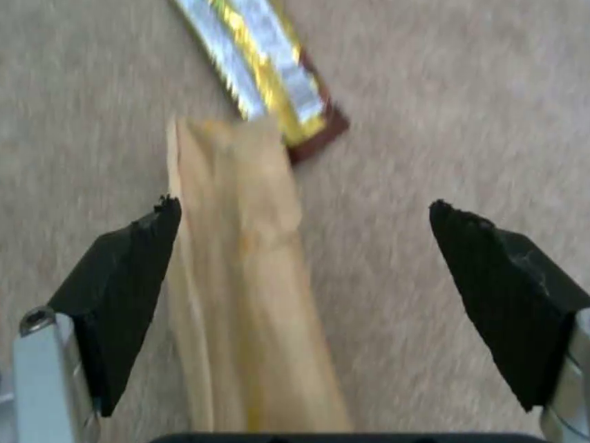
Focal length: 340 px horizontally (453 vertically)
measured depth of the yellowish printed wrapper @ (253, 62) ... 21.7 cm.
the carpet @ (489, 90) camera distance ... 29.2 cm.
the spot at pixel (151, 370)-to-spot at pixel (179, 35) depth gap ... 6.3 cm.
